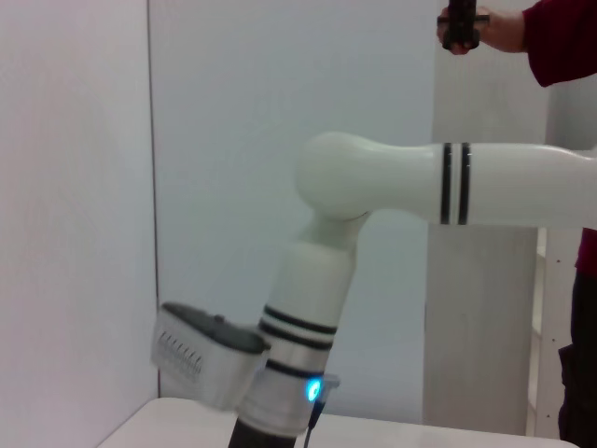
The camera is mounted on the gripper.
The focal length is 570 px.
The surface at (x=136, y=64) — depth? 74.8 cm
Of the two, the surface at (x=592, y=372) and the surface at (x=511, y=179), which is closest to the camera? the surface at (x=511, y=179)
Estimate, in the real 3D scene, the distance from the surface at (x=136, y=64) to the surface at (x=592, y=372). 92.3 cm
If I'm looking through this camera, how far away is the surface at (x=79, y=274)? 64.4 cm
